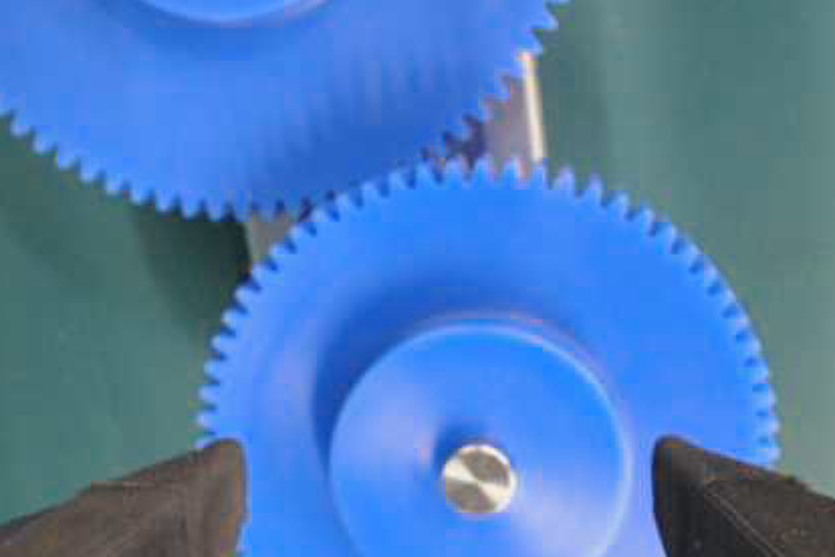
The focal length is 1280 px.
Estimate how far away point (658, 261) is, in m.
0.218
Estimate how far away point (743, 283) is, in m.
0.290
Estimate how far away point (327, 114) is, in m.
0.233
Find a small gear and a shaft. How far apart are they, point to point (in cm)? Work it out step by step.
Small gear: pixel (487, 438), depth ~ 21.9 cm
Shaft: pixel (481, 479), depth ~ 21.8 cm
Offset in the image plane ~ 0.7 cm
Depth offset = 21.9 - 21.8 = 0.1 cm
Distance = sqrt(offset in the image plane**2 + depth offset**2) = sqrt(0.7**2 + 0.1**2) = 0.7 cm
